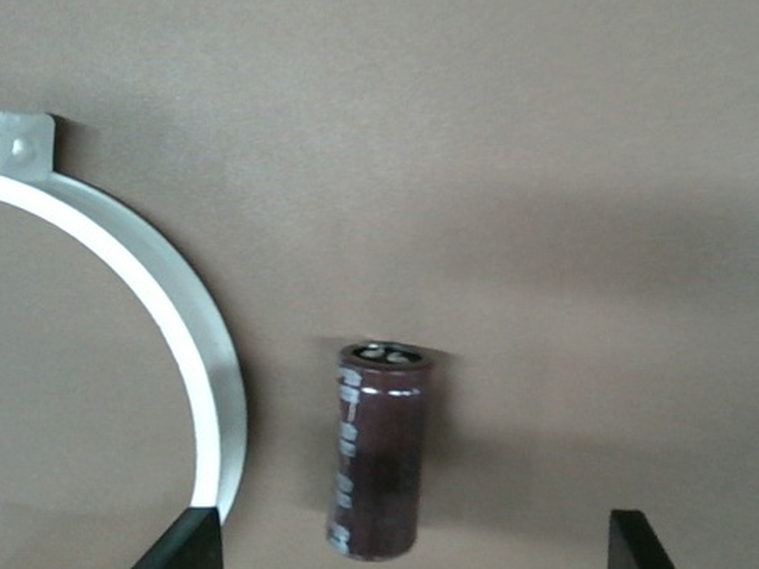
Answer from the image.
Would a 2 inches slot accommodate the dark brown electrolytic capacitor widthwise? yep
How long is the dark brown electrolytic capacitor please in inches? 2.6
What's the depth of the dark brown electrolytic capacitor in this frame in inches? 7.4
